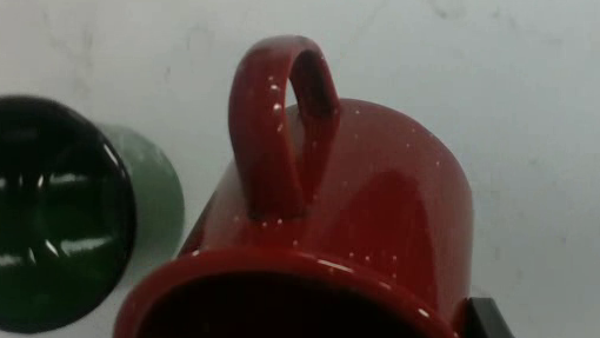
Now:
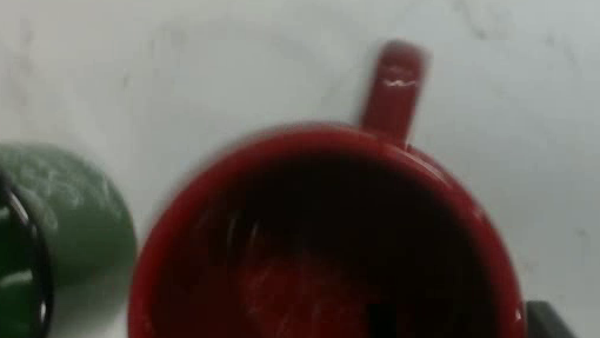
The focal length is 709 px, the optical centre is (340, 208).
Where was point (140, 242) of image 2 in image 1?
[186, 199]
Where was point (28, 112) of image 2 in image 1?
[92, 103]
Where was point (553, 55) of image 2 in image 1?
[500, 26]
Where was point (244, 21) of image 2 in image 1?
[259, 18]
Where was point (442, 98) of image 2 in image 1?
[418, 66]
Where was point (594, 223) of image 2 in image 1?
[543, 154]
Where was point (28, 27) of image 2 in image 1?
[89, 36]
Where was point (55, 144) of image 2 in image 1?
[115, 126]
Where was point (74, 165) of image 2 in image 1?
[133, 138]
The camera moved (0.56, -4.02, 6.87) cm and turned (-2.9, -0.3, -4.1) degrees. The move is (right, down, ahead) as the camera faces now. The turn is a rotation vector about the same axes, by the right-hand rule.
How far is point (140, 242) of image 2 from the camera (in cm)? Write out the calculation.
Match in image 1: (186, 199)
Lens distortion: small
With the camera's turn undone = (186, 199) rotated by (2.9, 0.3, 4.1) degrees = (192, 152)
Parallax in y = 152 − 242 = -90 px
Pixels from centre = 152 − 208 = -56 px
Depth = (focal length × move down − pixels from centre × move ahead) ÷ parallax = (709 × (-4.02) − (-56) × 6.87) ÷ (-90) = (-2850.18 − (-384.72)) ÷ (-90) = -2465.46 ÷ (-90) = 27.4 cm
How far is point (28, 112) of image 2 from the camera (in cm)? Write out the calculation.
Match in image 1: (92, 103)
Lens distortion: small
With the camera's turn undone = (92, 103) rotated by (2.9, 0.3, 4.1) degrees = (103, 49)
Parallax in x = 103 − 28 = 75 px
Pixels from centre = 103 − 340 = -237 px
Depth = (focal length × move right − pixels from centre × move ahead) ÷ parallax = (709 × 0.56 − (-237) × 6.87) ÷ 75 = (397.04 − (-1628.19)) ÷ 75 = 2025.23 ÷ 75 = 27.0 cm
